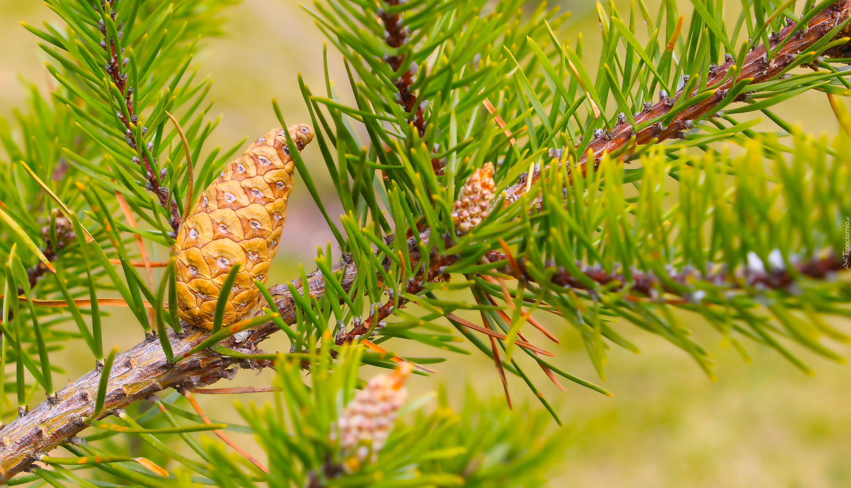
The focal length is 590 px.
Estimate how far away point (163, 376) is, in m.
0.11
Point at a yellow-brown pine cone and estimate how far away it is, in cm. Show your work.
Position in the image: (236, 229)
Endpoints: (190, 323), (294, 125)
Size in the image = sqrt((294 - 190)^2 + (323 - 125)^2) = 224 px
Real size: about 4.2 cm
Depth = focal length * real size / size in the image = 590 * 4.2 / 224 = 11.1 cm
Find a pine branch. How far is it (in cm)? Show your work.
Position in the image: (132, 122)
Endpoints: (99, 22), (175, 232)
Size in the image = sqrt((175 - 99)^2 + (232 - 22)^2) = 223 px
Real size: about 5.0 cm
Depth = focal length * real size / size in the image = 590 * 5.0 / 223 = 13.2 cm
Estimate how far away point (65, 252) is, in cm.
15.8
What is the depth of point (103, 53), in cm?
12.7
